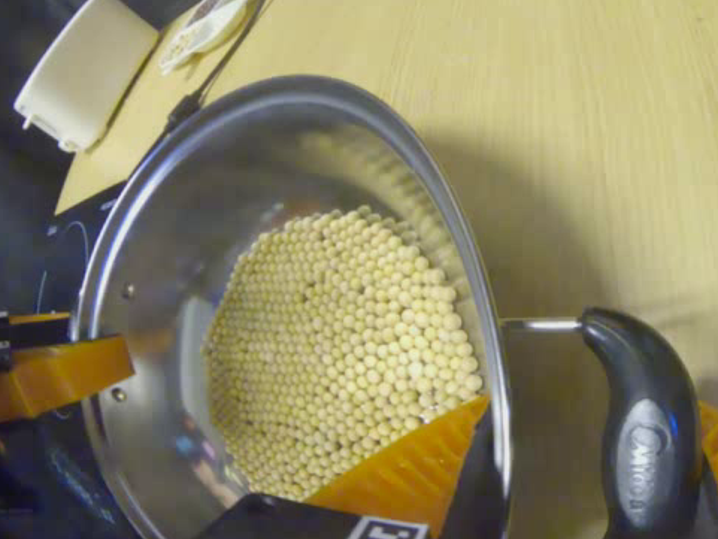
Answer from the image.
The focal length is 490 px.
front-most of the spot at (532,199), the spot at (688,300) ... the spot at (688,300)
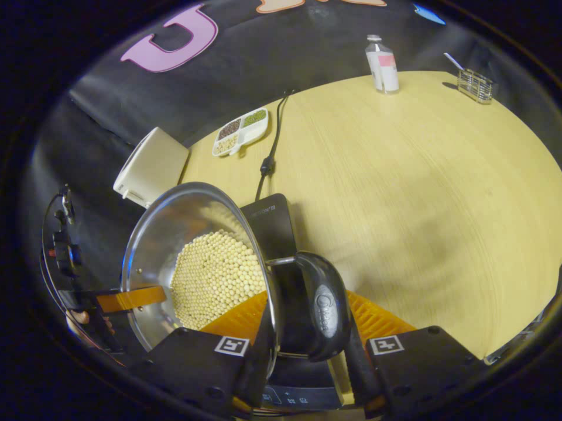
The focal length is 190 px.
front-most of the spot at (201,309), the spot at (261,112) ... the spot at (201,309)
